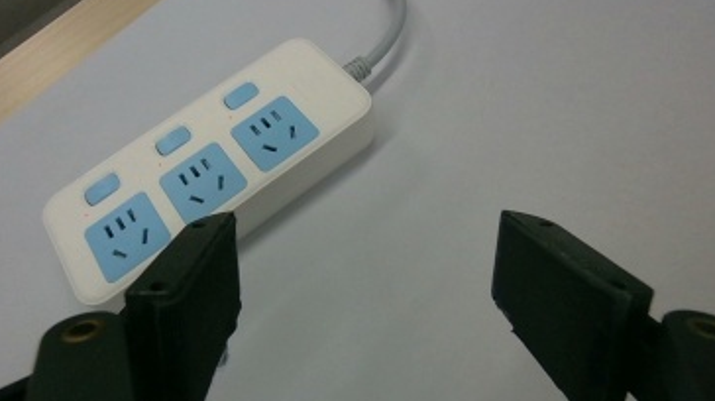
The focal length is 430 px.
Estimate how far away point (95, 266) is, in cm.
19.2
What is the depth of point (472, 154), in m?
0.227
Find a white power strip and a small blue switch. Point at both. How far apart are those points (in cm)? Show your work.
White power strip: pixel (256, 140), depth ≈ 21.0 cm
Small blue switch: pixel (103, 187), depth ≈ 21.1 cm
Offset in the image plane ≈ 8.0 cm
Depth offset = 21.1 - 21.0 = 0.1 cm
Distance = √(offset in the image plane² + depth offset²) = √(8.0² + 0.1²) = 8.0 cm
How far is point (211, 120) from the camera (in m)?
0.220
